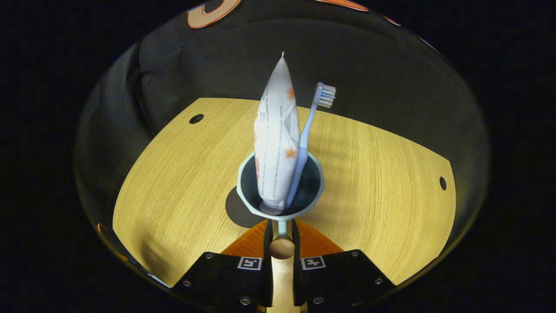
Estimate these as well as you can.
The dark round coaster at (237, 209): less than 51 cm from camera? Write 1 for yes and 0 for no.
1

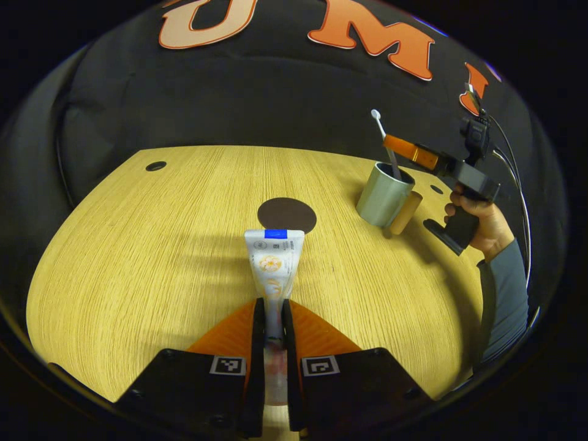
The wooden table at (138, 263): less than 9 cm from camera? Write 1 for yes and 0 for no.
0

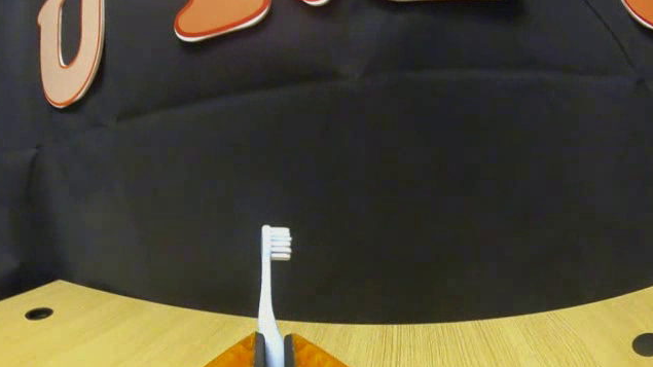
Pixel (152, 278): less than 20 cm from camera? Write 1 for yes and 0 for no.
0

